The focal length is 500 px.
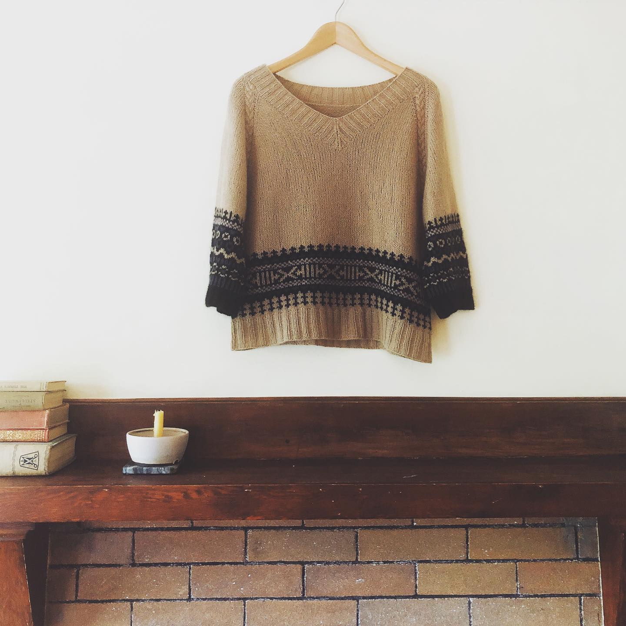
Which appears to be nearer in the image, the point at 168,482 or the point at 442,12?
the point at 168,482

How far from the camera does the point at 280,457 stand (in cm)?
125

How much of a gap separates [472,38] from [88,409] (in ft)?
4.66

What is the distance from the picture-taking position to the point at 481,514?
1020 mm

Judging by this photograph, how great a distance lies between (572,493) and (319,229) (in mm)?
810

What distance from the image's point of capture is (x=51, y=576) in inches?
49.5

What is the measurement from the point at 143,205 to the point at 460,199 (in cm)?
86

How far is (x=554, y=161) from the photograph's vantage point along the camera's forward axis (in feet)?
4.48

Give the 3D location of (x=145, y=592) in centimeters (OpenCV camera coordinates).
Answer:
(-42, 71, 126)

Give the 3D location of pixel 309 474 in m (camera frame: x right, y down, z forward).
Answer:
(-0.01, 0.36, 1.10)

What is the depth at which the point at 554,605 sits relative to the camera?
1.27 metres

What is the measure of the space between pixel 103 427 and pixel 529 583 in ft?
3.81

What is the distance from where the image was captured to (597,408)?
1290 millimetres

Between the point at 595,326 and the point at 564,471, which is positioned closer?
the point at 564,471

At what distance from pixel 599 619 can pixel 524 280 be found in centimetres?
89

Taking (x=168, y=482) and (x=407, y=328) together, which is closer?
(x=168, y=482)

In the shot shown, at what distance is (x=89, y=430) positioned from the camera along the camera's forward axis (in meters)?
1.26

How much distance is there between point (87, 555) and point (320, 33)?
1.49m

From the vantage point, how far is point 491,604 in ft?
4.17

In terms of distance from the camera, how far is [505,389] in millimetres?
1326

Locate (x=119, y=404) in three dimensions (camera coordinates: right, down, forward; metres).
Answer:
(-0.49, 0.23, 1.27)
